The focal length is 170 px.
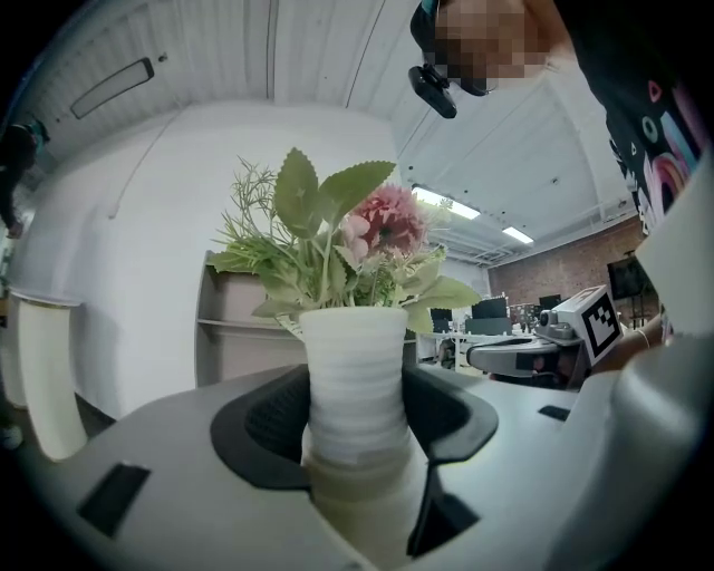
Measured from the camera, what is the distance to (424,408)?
7.6 cm

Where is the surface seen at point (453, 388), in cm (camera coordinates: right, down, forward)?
(4.5, 4.9, 6.6)

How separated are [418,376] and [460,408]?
0.03 meters

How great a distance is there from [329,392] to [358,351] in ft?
0.10

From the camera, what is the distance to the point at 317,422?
8.8 cm

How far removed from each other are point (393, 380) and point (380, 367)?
0.01m

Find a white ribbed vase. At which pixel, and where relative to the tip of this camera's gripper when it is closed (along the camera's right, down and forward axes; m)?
(358,379), offset (-0.008, -0.004, -0.029)

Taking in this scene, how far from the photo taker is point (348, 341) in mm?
83

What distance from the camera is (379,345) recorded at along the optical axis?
0.277 ft

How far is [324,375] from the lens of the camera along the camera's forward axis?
0.09 m

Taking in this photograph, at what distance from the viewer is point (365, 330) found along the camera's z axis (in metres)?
0.08

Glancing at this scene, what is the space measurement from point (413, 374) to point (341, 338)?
0.05 metres

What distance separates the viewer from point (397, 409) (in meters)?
0.09

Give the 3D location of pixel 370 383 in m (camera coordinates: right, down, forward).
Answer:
(0.007, 0.053, 0.082)

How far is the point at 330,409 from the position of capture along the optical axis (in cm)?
8.4
